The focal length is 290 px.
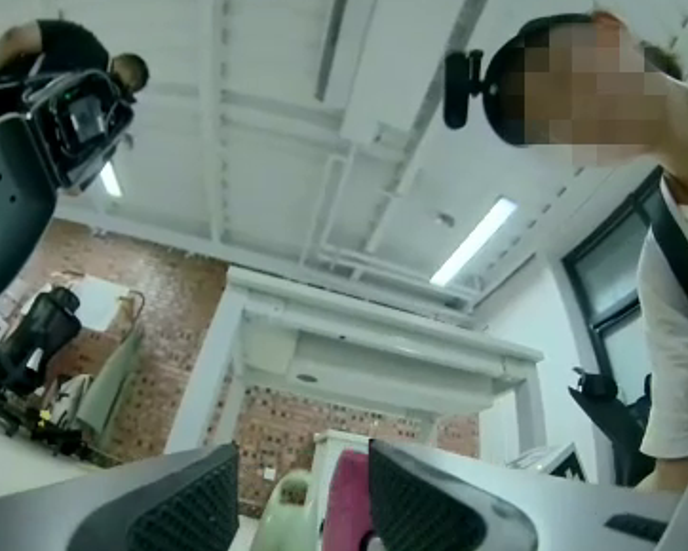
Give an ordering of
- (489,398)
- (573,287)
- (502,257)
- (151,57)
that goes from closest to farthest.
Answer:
(489,398) < (151,57) < (573,287) < (502,257)

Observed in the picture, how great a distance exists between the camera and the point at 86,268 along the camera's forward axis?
253.2cm

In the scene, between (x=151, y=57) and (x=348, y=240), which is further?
(x=348, y=240)

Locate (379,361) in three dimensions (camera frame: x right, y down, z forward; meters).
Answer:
(0.081, 0.191, 0.623)

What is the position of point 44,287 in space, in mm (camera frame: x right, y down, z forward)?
(-2785, 55, 1856)

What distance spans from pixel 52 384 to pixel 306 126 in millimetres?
2958

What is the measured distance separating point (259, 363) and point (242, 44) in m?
2.383

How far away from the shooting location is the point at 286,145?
2.543 meters

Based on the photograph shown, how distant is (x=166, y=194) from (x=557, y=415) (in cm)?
460.9

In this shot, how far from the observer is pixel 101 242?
280.6 cm

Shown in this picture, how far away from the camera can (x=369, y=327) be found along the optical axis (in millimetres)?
606

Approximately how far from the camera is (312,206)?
3061mm

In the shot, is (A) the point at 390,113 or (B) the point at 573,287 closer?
(A) the point at 390,113

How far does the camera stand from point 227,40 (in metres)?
1.828

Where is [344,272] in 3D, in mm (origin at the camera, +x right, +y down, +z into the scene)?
(16, -37, 3578)

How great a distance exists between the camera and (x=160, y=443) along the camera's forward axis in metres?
1.872

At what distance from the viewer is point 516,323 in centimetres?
293.0

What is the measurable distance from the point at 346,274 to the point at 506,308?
76.28 inches

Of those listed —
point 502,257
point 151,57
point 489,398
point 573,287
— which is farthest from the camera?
point 502,257

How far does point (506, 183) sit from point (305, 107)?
1958mm

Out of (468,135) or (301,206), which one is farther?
(301,206)

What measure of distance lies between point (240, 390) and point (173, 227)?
310.2 centimetres

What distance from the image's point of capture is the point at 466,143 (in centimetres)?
235.1
